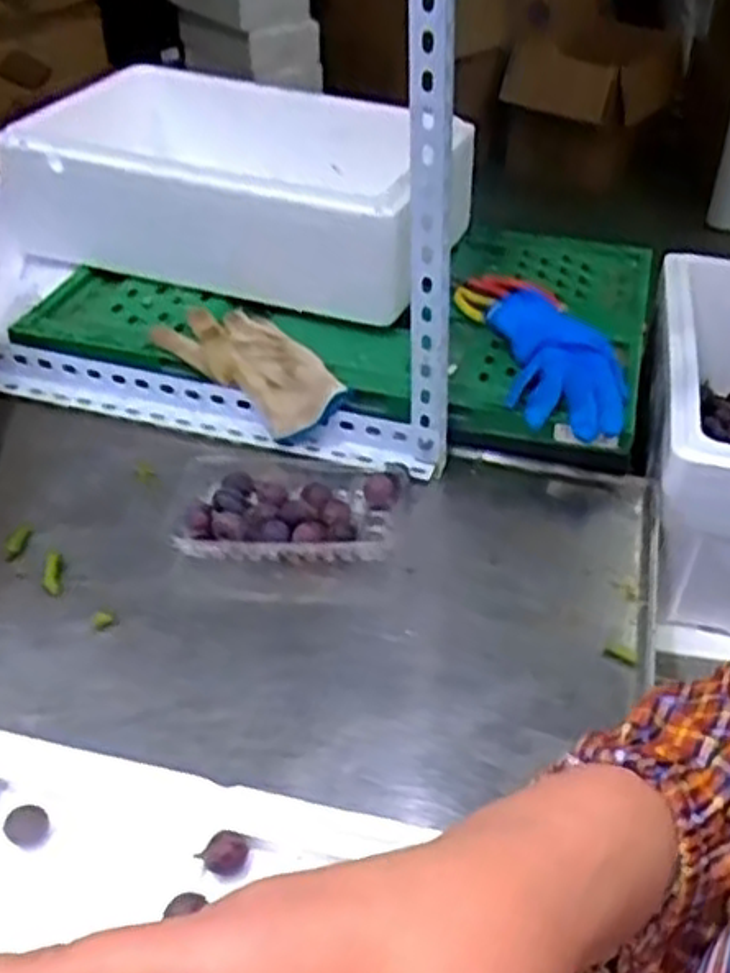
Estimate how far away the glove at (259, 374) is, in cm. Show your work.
Endpoints: (187, 310), (324, 419)
Real size ≈ 16.0 cm
Apparent size = √((324 − 187)² + (419 − 310)²) = 175 px
Focal length ≈ 960 px
Distance from the camera = focal length × real size ÷ apparent size = 960 × 16.0 ÷ 175 = 87.8 cm
